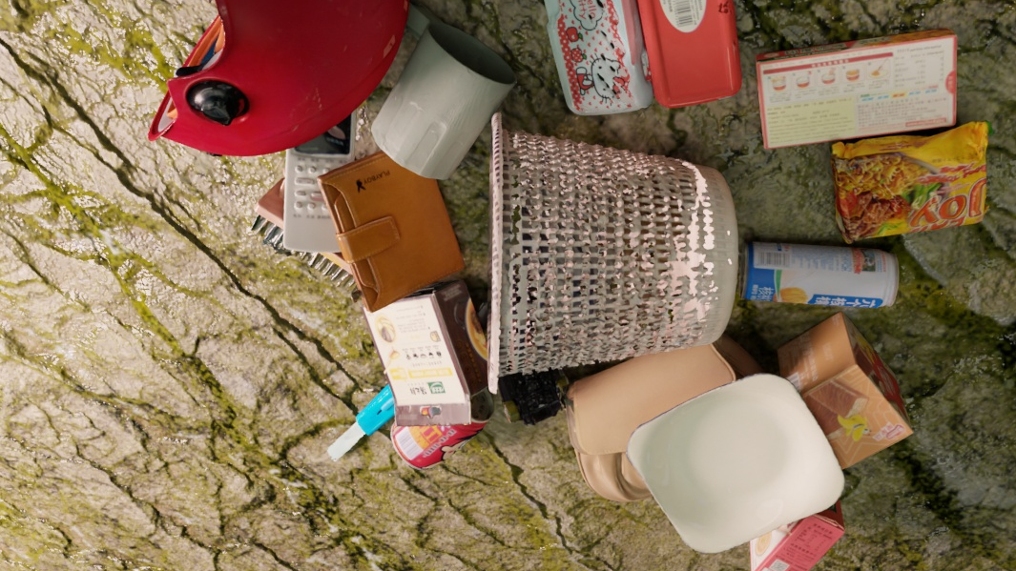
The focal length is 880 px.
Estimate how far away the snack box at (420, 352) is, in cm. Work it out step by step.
Edge pixels: (417, 292), (455, 424)
Physical size ≈ 13.1 cm
Size in the image = sqrt((455 - 417)^2 + (424 - 292)^2) = 137 px
Depth = focal length * physical size / size in the image = 880 * 13.1 / 137 = 84.1 cm
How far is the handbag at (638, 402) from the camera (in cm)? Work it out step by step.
Edge pixels: (727, 336), (591, 488)
Physical size ≈ 19.8 cm
Size in the image = sqrt((727 - 591)^2 + (488 - 336)^2) = 204 px
Depth = focal length * physical size / size in the image = 880 * 19.8 / 204 = 85.4 cm
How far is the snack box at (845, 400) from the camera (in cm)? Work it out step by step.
Edge pixels: (809, 329), (887, 447)
Physical size ≈ 13.3 cm
Size in the image = sqrt((887 - 809)^2 + (447 - 329)^2) = 141 px
Depth = focal length * physical size / size in the image = 880 * 13.3 / 141 = 83.0 cm
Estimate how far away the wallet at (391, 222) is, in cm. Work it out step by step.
Edge pixels: (364, 157), (418, 291)
Physical size ≈ 12.8 cm
Size in the image = sqrt((418 - 364)^2 + (291 - 157)^2) = 144 px
Depth = focal length * physical size / size in the image = 880 * 12.8 / 144 = 78.2 cm
